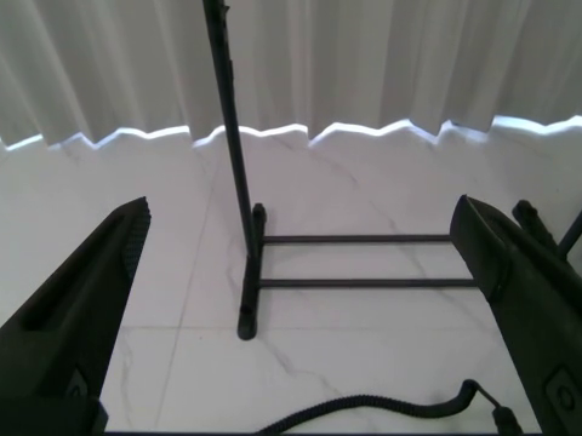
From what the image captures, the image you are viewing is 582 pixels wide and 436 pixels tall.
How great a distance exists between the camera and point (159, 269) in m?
1.003

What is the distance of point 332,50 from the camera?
1245 mm

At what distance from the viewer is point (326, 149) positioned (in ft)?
4.493

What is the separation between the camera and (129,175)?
1.294 m

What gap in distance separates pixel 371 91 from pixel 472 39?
324 millimetres

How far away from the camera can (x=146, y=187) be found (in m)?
1.249

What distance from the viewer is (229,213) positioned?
1.148m

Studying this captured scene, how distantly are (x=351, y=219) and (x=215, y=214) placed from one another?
1.287ft

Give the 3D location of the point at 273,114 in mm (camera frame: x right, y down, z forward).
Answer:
(-62, -369, 1399)

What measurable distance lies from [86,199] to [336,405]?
963 millimetres

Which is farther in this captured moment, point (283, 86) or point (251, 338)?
point (283, 86)

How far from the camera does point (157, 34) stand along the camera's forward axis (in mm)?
1212

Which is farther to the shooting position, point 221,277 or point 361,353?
point 221,277

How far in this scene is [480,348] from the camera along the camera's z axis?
2.732 ft

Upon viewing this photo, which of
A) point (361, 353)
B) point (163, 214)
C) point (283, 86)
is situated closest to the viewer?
point (361, 353)

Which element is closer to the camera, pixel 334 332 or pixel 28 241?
pixel 334 332

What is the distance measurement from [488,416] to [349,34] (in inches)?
41.91

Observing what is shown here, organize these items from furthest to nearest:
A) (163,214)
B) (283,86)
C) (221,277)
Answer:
1. (283,86)
2. (163,214)
3. (221,277)

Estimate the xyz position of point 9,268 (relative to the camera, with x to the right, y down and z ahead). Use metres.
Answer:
(-0.766, 0.137, 1.020)

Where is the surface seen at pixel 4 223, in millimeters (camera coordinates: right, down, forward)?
(-873, 17, 1142)

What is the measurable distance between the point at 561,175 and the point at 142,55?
1376 mm

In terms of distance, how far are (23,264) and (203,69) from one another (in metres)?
0.802

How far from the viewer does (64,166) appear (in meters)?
1.341
